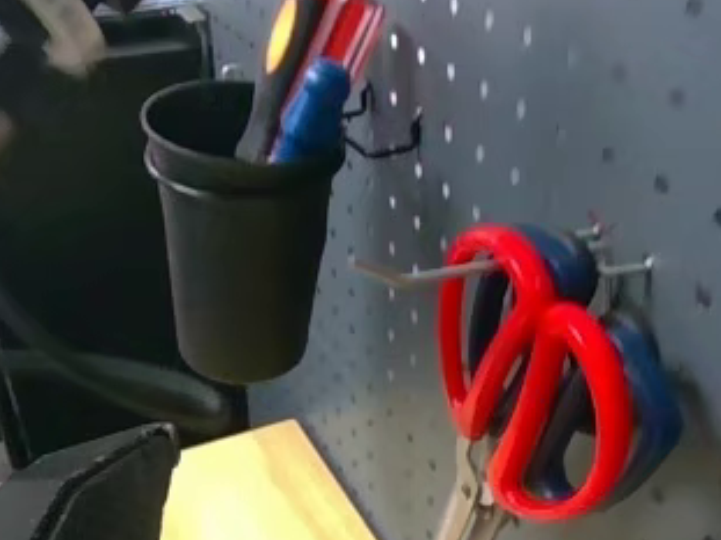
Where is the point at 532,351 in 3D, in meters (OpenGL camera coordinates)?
(0.050, -0.024, -0.263)

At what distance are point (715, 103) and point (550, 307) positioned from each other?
0.069m

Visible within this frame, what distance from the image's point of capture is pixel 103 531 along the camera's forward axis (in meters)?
0.082

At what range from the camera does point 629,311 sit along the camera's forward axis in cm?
28.1

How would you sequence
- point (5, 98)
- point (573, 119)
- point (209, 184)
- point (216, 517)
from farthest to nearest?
point (216, 517), point (209, 184), point (573, 119), point (5, 98)

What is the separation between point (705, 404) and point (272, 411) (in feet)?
1.560

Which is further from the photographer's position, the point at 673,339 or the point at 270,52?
the point at 270,52

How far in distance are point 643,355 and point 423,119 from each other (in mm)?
161

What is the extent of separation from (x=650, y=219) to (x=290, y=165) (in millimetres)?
156

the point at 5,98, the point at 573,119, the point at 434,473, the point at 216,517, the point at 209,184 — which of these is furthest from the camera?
the point at 216,517

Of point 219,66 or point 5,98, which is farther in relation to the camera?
point 219,66

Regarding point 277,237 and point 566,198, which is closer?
point 566,198

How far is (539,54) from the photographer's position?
304 mm

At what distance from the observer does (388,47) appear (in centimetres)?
39.8

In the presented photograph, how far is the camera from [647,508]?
28.9 centimetres

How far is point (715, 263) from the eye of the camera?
0.245 m

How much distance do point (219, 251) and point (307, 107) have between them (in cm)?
6.9

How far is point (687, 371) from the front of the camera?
260mm

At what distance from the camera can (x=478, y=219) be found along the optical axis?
355 mm

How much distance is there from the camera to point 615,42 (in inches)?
10.55

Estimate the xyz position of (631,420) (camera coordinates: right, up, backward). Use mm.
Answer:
(75, -41, -244)

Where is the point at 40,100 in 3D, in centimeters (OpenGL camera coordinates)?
(-8.4, 4.4, -25.2)

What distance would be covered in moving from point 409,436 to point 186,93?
7.78 inches
